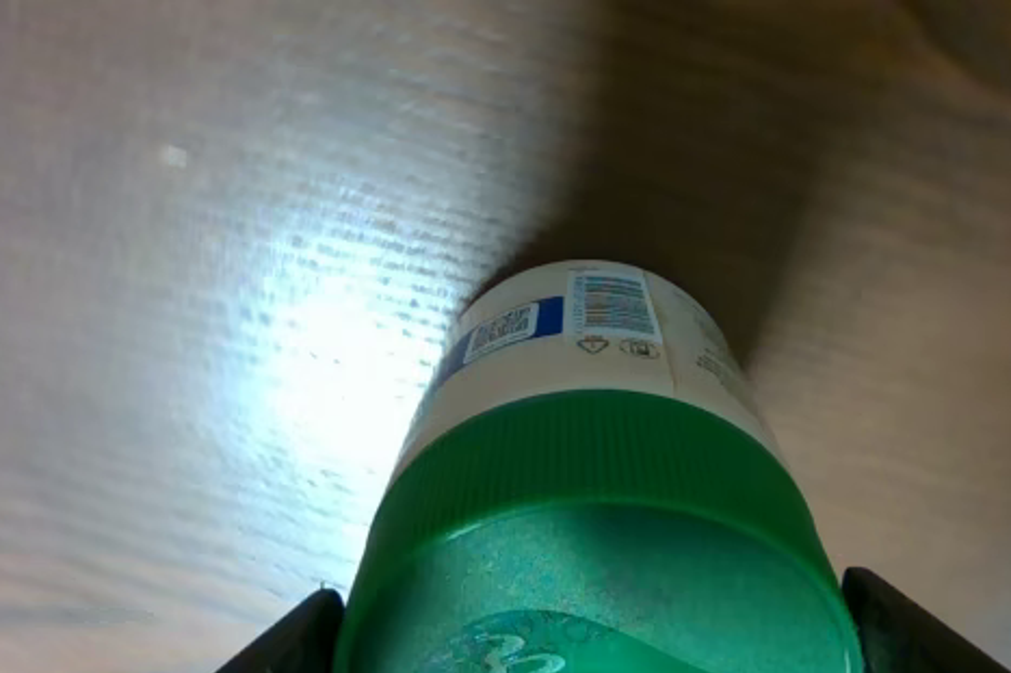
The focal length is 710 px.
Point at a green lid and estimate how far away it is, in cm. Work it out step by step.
Position in the image: (596, 630)
Edge pixels: (356, 584), (836, 584)
Size in the image = 836 - 356 = 480 px
Real size: about 5.3 cm
Distance from the camera = focal length * real size / size in the image = 710 * 5.3 / 480 = 7.8 cm
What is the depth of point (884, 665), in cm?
7.9
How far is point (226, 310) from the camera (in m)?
0.151
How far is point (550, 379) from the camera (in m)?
0.095
